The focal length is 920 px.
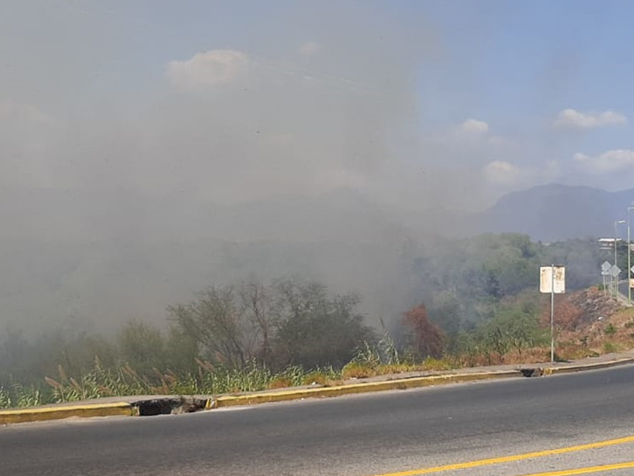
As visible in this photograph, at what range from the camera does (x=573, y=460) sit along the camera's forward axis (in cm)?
857

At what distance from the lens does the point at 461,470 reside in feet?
26.6

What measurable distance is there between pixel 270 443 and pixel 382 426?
6.00 feet

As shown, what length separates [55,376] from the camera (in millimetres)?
24128

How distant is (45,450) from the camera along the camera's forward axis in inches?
354

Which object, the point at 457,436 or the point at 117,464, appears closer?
the point at 117,464

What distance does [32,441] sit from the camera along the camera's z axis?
9.61 m

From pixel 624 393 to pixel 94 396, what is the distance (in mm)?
8501

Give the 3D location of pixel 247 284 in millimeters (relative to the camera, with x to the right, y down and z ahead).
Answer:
(-2430, 1620, 32112)

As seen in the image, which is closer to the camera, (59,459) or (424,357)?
(59,459)

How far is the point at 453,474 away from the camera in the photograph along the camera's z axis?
25.9 ft

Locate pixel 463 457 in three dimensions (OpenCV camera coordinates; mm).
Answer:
(1398, 2097, 8765)

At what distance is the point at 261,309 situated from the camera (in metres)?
28.5

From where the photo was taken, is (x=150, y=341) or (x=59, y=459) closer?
(x=59, y=459)

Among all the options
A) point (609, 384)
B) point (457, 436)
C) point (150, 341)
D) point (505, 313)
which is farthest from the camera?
point (505, 313)

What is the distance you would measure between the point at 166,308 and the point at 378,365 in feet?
40.4

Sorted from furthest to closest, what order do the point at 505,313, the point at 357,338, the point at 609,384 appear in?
1. the point at 505,313
2. the point at 357,338
3. the point at 609,384

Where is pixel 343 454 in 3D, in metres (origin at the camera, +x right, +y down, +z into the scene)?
(0.26, 2.09, 8.87)

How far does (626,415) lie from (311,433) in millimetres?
4421

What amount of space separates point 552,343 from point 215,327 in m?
9.28

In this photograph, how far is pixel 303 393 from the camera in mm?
14631

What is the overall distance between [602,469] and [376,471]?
2.02 m

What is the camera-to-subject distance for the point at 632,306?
206ft
